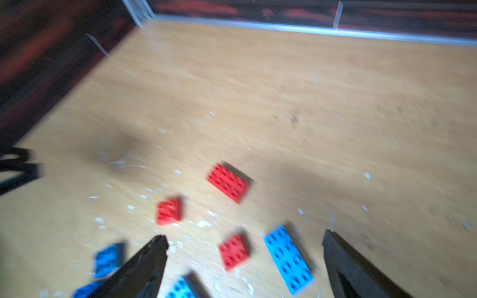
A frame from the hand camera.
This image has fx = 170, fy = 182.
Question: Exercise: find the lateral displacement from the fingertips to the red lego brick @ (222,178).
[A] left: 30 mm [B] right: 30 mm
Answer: A

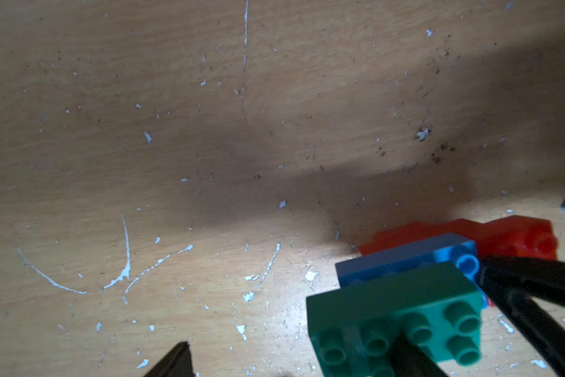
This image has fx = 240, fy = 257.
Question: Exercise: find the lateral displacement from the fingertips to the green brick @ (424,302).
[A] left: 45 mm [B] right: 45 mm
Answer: B

